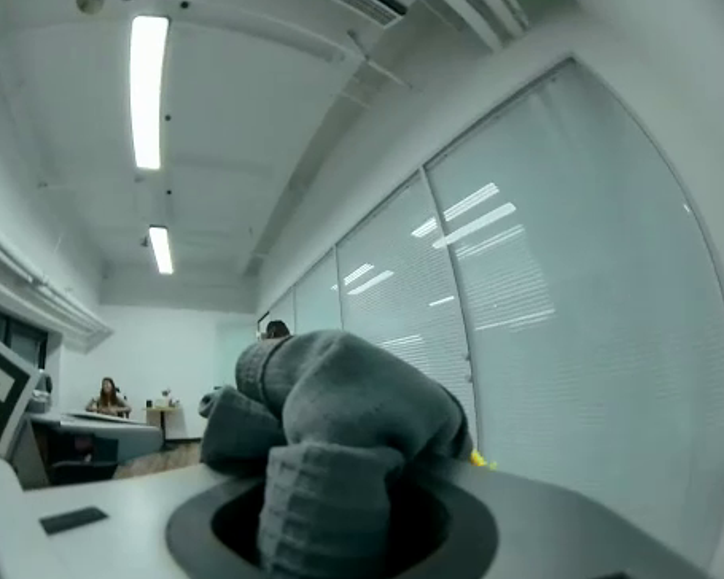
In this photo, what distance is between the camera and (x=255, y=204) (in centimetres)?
293.3

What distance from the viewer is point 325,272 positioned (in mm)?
2393

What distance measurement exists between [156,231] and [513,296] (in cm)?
327.9

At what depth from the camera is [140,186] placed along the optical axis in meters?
2.082

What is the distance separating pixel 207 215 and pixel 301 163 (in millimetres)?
1502

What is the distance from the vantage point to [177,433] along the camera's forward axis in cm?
280.7

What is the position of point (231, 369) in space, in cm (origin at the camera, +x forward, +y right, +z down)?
(373.9, -233.8, 141.5)

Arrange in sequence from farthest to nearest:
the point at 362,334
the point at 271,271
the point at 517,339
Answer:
1. the point at 271,271
2. the point at 362,334
3. the point at 517,339

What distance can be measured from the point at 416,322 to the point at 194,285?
4314 millimetres

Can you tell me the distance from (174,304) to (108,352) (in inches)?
57.63

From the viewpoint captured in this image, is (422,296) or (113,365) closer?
(422,296)

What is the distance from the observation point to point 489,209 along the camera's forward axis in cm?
113.6

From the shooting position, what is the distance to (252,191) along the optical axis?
2724mm

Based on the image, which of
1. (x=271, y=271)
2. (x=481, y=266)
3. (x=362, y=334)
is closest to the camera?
(x=481, y=266)

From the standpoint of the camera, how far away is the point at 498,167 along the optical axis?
3.628 feet

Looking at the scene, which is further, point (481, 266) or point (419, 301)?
point (419, 301)

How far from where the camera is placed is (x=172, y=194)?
7.809ft

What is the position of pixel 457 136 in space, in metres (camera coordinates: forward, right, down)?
(1.292, 0.570, -0.906)

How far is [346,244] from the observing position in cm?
214.1

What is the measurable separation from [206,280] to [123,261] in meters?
1.625

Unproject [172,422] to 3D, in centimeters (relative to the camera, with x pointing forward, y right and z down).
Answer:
(284.0, -311.5, 214.2)

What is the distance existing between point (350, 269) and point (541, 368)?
1.522 meters

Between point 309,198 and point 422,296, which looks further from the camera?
point 309,198
